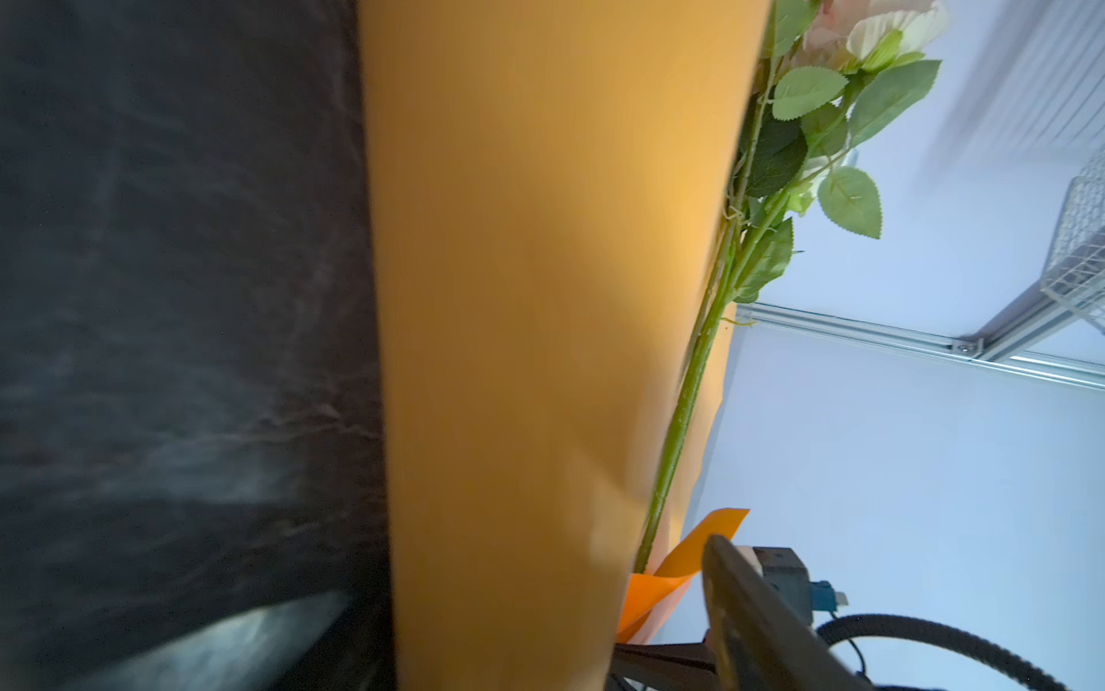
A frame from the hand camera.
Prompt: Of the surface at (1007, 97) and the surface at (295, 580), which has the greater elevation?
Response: the surface at (1007, 97)

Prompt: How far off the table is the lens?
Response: 6.6cm

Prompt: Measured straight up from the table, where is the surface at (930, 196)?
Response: 17.5cm

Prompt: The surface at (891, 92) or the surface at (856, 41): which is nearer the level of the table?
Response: the surface at (856, 41)

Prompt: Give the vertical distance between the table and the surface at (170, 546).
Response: 0.0cm

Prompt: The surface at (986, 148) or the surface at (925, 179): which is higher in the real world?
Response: the surface at (986, 148)

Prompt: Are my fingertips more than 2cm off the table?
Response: yes

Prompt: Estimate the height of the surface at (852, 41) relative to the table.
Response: 6.0cm

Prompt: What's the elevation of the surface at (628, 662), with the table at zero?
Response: 2.5cm

